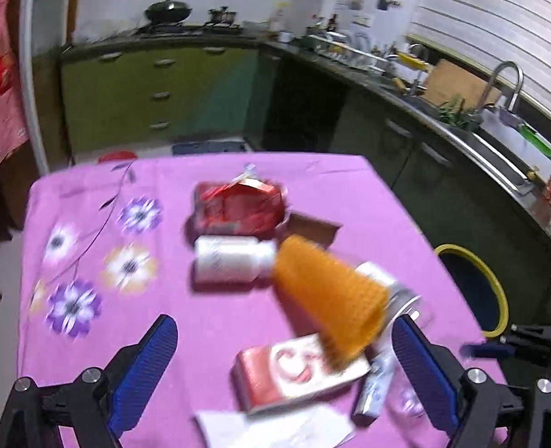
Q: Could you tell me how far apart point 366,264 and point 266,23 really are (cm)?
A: 241.3 cm
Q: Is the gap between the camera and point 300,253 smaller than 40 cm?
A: Yes
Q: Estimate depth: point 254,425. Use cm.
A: 18.9 cm
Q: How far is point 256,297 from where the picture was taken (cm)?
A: 30.0 cm
